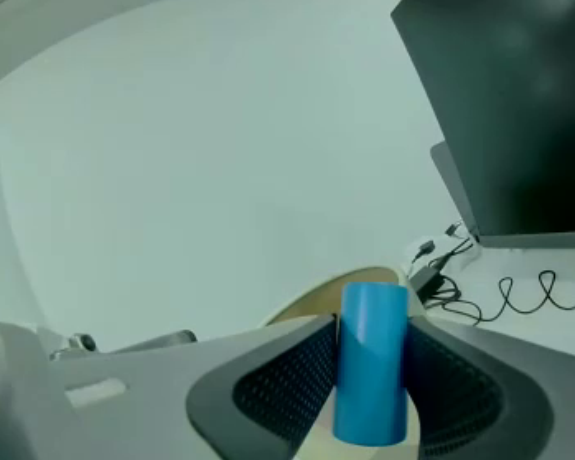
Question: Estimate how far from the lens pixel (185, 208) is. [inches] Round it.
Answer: Maybe 46 inches.

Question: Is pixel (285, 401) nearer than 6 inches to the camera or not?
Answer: Yep

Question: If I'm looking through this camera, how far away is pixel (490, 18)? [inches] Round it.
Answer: 4 inches or so.

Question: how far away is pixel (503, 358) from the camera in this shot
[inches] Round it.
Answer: I'd estimate 2 inches.

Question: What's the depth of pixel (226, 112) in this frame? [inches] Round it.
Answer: The depth is 48 inches.

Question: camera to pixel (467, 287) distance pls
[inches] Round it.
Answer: Pixel (467, 287) sits about 14 inches away.

